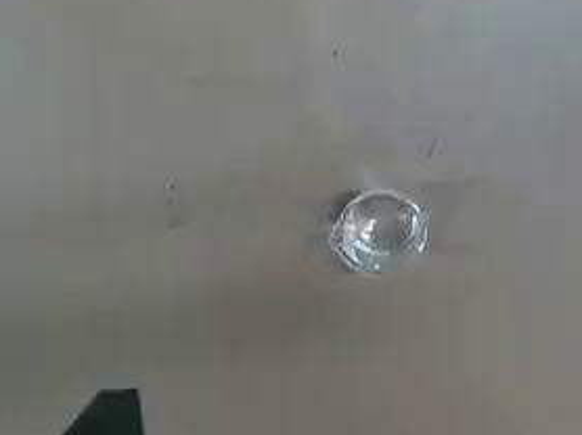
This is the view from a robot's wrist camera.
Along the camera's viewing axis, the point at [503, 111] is 22.8 inches out.
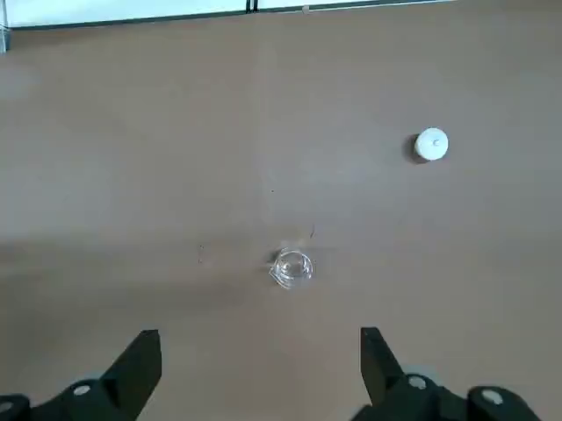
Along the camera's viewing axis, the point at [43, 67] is 22.7 inches out.
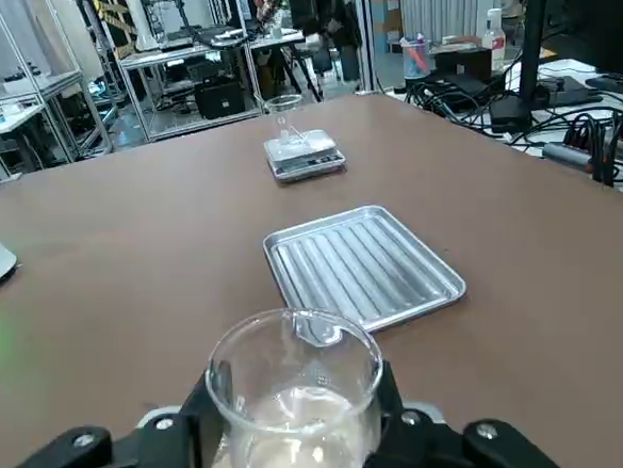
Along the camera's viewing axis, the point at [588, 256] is 19.2 inches out.
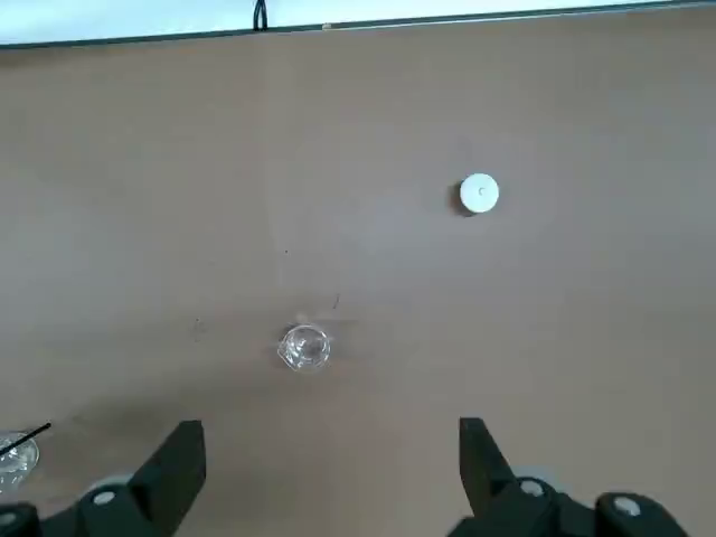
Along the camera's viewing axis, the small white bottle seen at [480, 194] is 22.7 inches out.
